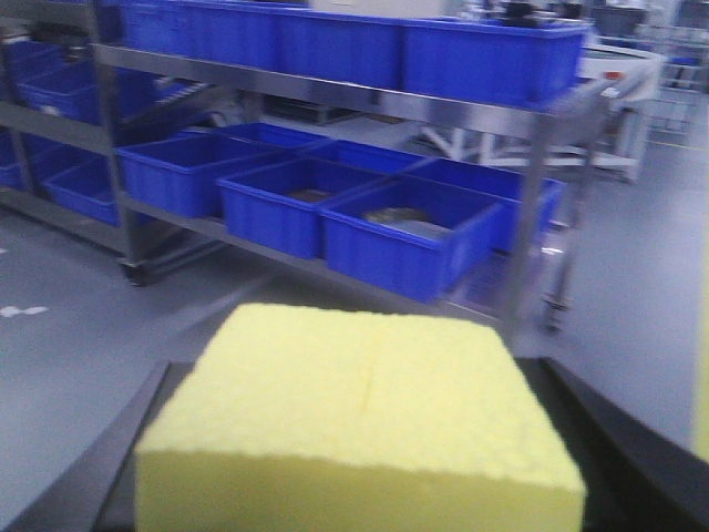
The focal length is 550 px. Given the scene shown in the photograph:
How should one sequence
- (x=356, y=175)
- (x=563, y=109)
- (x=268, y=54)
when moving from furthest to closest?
(x=356, y=175), (x=268, y=54), (x=563, y=109)

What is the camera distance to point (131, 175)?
1.833m

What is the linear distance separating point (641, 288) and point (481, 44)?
1.486 m

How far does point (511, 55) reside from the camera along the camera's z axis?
1.200 metres

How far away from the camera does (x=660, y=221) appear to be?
2.902 meters

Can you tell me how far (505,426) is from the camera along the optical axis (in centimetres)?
8.2

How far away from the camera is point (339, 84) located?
4.427 ft

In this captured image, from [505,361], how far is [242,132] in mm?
2280

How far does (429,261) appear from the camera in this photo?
4.287 feet

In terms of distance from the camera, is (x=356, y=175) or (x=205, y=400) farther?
(x=356, y=175)

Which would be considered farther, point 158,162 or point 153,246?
point 153,246

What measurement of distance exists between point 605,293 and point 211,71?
1.686 metres

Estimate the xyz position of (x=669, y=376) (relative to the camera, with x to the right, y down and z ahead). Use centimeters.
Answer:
(99.7, 41.1, 173.2)

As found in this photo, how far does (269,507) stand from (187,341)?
1.787 meters

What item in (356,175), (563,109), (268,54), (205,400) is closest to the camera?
(205,400)

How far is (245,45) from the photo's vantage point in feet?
4.989

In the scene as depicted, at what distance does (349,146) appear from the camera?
6.927 feet

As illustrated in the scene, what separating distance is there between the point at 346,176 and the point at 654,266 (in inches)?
58.59

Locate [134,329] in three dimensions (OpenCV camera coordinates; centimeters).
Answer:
(-72.2, 27.7, 181.3)

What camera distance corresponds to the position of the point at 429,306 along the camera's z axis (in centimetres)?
135.0

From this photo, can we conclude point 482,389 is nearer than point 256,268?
Yes

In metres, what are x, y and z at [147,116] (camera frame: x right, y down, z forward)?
(-0.752, -0.473, 2.011)

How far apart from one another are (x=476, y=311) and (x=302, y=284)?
0.977 meters
